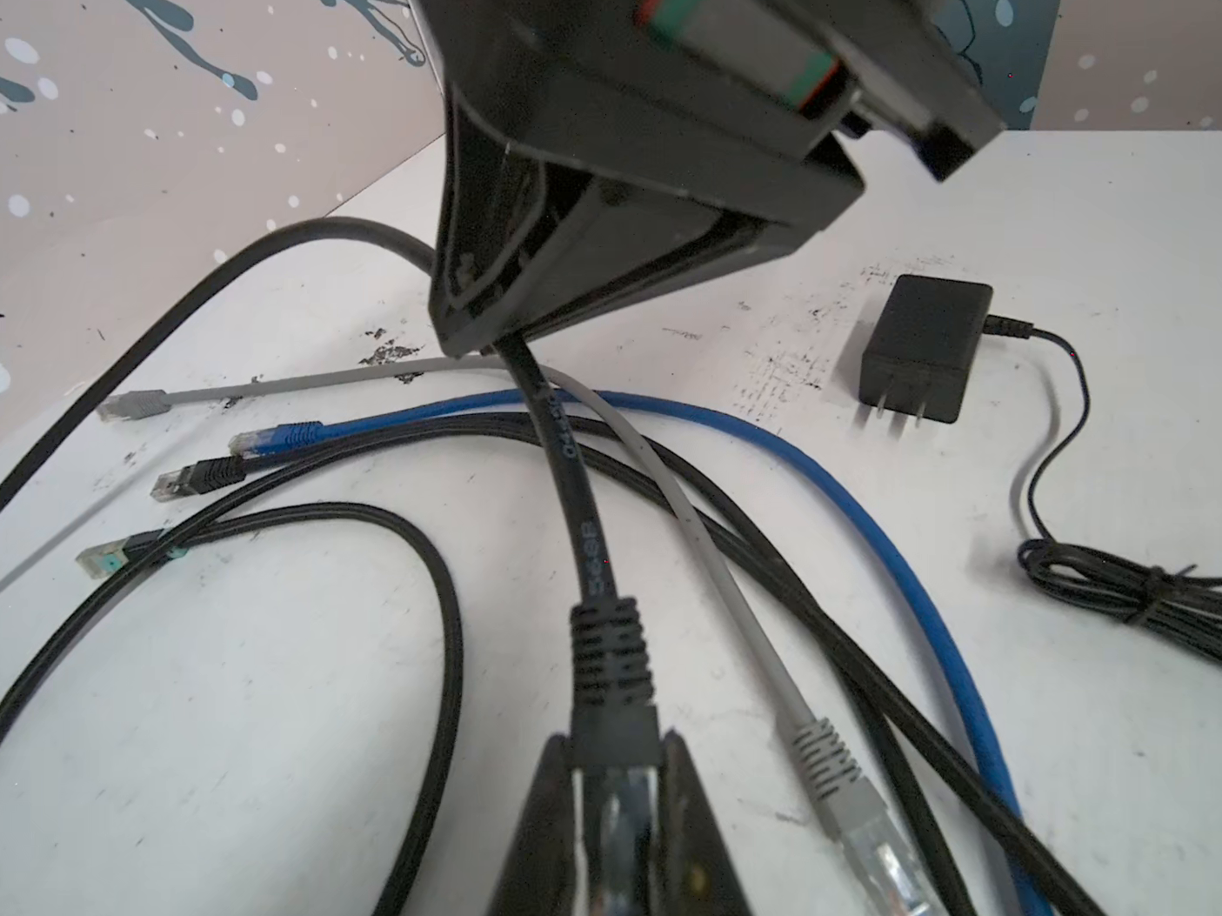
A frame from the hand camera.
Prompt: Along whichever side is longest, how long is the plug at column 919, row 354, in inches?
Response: Maybe 2.1 inches.

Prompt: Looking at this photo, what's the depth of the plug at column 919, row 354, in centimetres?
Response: Close to 20.6 centimetres.

